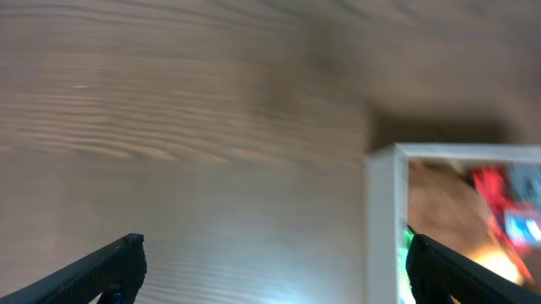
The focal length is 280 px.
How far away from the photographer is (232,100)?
37.2 cm

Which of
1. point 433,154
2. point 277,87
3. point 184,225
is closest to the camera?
point 433,154

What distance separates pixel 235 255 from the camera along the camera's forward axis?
1.134 ft

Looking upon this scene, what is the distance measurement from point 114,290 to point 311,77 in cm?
34.3

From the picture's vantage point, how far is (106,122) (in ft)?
1.209

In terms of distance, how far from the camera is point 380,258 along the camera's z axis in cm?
29.1

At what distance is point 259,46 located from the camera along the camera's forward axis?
38.2 cm

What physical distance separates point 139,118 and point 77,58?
0.128m

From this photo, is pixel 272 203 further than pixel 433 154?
Yes

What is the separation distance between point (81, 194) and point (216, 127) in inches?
7.74

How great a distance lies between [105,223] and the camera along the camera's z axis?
351 mm

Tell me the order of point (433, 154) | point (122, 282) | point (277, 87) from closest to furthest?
point (122, 282), point (433, 154), point (277, 87)

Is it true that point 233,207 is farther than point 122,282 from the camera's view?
Yes

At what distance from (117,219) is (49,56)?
25.0 centimetres

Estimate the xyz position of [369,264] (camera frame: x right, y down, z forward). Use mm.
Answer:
(117, 135, 327)

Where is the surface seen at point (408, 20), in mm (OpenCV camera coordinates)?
(194, -188, 387)

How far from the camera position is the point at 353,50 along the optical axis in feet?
1.249

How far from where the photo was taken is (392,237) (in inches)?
10.28

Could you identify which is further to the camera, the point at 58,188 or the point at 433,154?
the point at 58,188

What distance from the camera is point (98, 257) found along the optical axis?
0.074 meters

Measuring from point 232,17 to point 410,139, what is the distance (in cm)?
29.8

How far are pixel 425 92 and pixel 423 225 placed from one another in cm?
19.0

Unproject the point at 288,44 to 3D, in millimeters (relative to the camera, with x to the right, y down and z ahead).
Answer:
(23, -151, 382)
